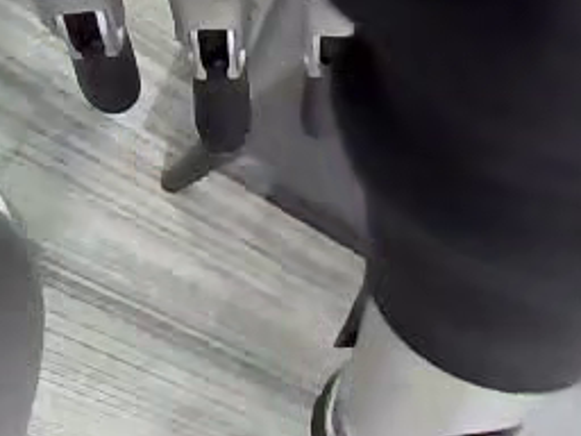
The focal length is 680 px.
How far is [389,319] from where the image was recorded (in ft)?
0.39

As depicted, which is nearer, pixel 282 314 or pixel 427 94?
pixel 427 94

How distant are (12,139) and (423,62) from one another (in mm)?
575

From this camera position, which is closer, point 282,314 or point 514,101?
point 514,101

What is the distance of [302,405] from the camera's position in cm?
69.6

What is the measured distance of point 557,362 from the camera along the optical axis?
11.4 cm

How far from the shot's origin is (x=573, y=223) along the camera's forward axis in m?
0.07

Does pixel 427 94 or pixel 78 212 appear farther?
pixel 78 212

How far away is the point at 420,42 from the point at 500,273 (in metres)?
0.03

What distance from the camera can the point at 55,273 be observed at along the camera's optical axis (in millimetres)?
588

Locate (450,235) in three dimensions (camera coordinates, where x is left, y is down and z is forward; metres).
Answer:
(-0.017, 0.002, 0.074)

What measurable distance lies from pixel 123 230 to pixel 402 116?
575 millimetres

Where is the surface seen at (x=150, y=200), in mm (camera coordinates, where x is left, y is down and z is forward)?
(131, -15, 636)

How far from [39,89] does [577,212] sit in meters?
0.59

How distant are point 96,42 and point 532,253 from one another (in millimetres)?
132

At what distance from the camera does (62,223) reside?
595mm

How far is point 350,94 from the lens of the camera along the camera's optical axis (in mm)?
80

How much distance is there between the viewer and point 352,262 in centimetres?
74.1

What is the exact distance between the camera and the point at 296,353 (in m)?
0.70

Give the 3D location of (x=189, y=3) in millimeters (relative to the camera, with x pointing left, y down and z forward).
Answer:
(24, -50, 160)

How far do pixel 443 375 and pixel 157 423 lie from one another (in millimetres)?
541
